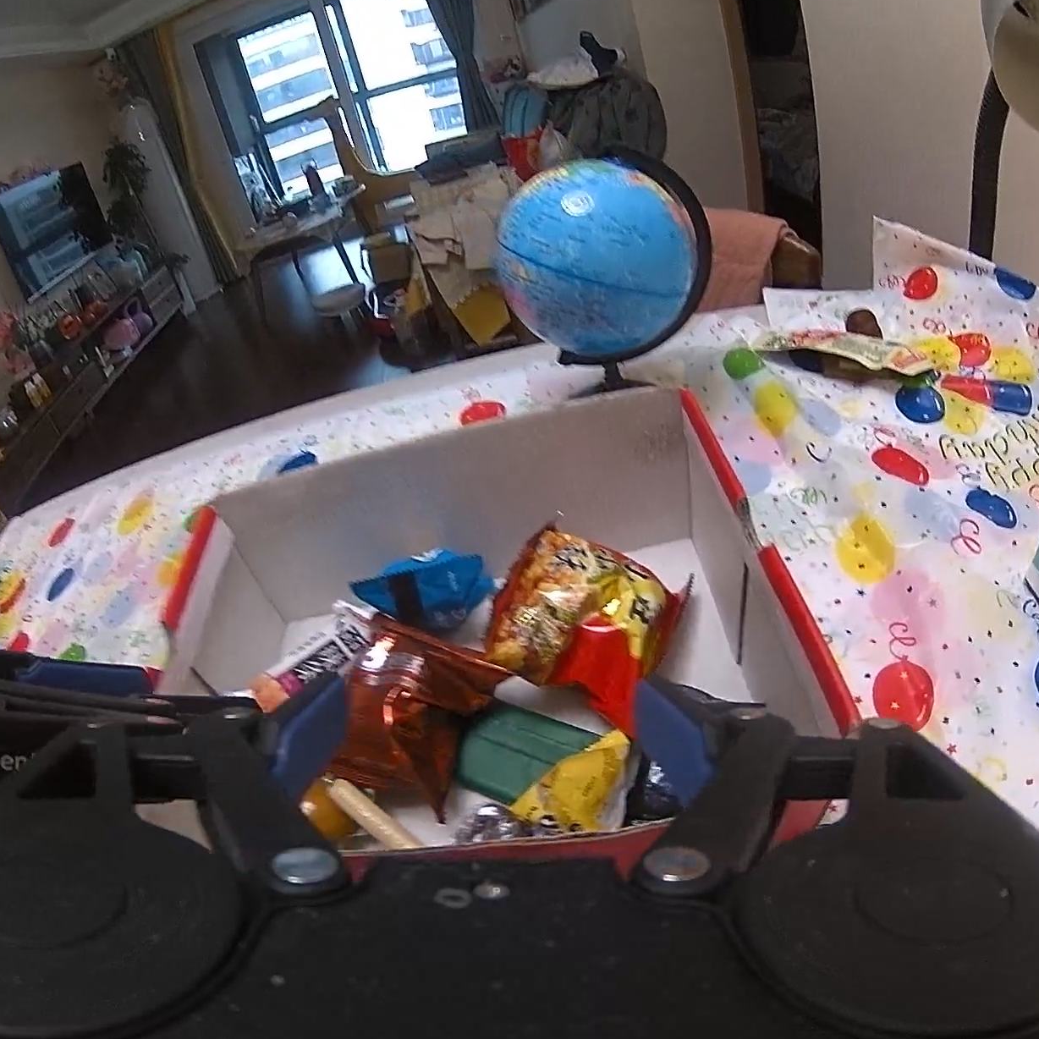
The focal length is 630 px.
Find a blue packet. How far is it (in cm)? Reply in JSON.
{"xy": [433, 588], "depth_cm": 33.3}
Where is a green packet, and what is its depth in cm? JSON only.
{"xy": [880, 355], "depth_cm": 42.8}
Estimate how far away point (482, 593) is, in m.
0.360
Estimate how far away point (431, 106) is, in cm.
399.0
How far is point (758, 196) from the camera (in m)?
1.853
